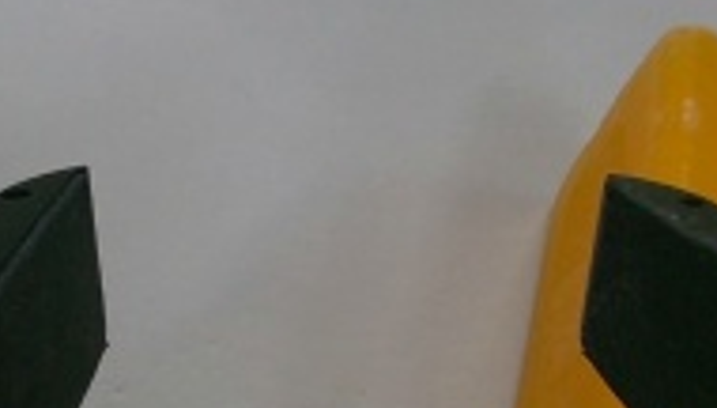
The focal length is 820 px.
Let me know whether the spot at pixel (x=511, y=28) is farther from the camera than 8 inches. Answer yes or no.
yes

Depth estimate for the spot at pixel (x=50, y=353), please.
3.5 inches

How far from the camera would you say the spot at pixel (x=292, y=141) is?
8.6 inches

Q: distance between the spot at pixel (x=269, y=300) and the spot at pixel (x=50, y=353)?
4.1 inches

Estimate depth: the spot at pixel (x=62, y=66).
8.6 inches

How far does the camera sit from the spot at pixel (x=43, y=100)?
8.3 inches

